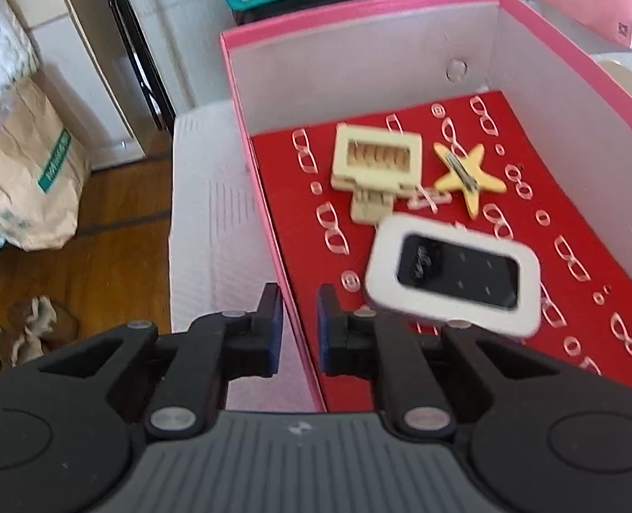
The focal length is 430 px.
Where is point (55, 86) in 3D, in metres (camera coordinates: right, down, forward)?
(-0.702, -0.438, 0.949)

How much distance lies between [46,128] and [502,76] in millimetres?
957

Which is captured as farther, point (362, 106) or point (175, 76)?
point (175, 76)

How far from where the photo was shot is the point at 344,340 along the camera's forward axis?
109 millimetres

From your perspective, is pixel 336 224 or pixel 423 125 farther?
pixel 423 125

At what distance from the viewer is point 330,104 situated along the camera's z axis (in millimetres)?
294

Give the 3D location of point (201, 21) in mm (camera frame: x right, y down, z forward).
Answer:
(-261, -531, 860)

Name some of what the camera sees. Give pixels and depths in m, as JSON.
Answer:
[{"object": "yellow star clip", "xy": [468, 181], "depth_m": 0.257}, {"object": "pink box", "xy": [610, 91], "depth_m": 0.188}]

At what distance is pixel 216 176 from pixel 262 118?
57 millimetres

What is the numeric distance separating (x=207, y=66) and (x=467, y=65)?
0.837m

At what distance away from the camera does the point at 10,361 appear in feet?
2.869

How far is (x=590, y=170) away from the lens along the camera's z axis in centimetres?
22.9

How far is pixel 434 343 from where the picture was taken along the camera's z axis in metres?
0.099

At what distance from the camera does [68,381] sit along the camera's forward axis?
0.064 metres

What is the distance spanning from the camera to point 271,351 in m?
0.106

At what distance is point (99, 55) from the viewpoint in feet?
3.128

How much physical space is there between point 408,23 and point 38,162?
0.873 metres

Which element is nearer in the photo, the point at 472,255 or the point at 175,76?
the point at 472,255
